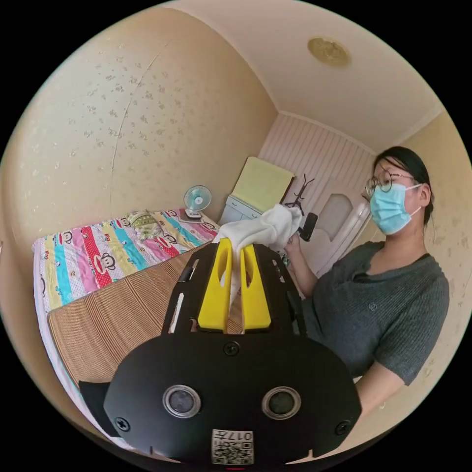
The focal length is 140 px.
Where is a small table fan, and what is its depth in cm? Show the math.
Position in the image: (196, 199)
Edges: (184, 194), (206, 207)
Apparent size = sqrt((206 - 184)**2 + (207 - 194)**2) = 26 px
True size ~ 28.4 cm
Distance from the camera = focal length * true size / apparent size = 140 * 28.4 / 26 = 152.9 cm
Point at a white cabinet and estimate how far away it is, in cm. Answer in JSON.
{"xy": [238, 210], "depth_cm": 231.9}
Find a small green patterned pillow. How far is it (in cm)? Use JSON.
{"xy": [142, 220], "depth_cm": 106.8}
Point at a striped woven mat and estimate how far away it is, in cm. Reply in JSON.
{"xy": [123, 309], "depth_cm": 49.7}
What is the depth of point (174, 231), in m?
1.238
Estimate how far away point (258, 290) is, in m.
0.078
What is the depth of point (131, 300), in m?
0.563
